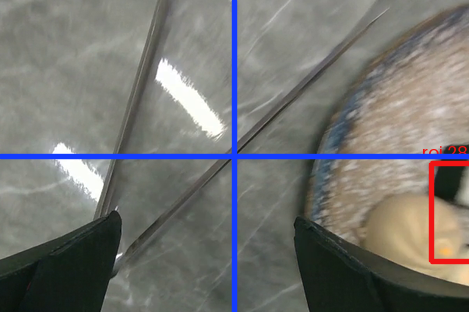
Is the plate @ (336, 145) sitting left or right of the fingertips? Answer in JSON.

{"value": "right"}

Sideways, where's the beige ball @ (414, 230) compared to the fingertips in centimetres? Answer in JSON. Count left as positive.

{"left_cm": -12.2}

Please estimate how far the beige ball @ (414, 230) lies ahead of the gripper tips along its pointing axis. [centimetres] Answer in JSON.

{"value_cm": 1.4}

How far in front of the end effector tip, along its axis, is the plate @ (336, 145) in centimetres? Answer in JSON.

{"value_cm": 5.9}

